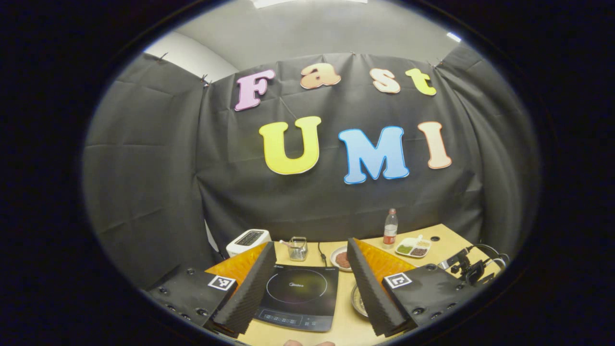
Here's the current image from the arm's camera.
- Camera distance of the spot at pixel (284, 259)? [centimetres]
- about 64.3 cm
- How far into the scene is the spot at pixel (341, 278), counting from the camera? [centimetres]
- about 47.2 cm
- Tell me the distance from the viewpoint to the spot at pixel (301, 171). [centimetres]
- about 79.5 cm
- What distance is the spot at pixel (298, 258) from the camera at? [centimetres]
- about 62.5 cm
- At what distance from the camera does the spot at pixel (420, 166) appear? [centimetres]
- about 67.9 cm
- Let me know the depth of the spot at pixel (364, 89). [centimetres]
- about 71.8 cm
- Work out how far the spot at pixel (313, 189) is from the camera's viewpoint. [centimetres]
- about 78.7 cm
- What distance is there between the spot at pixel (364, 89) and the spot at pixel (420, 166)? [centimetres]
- about 58.6 cm
